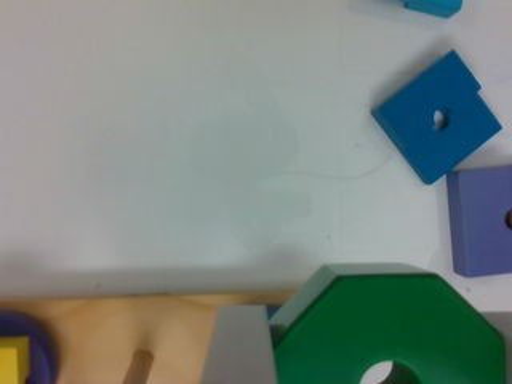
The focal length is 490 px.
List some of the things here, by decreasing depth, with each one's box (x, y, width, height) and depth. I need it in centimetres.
1. purple block: [446, 166, 66, 111]; 35.5 cm
2. blue block: [371, 51, 130, 133]; 35.1 cm
3. purple round block: [0, 310, 58, 74]; 32.1 cm
4. yellow block: [0, 338, 30, 46]; 29.6 cm

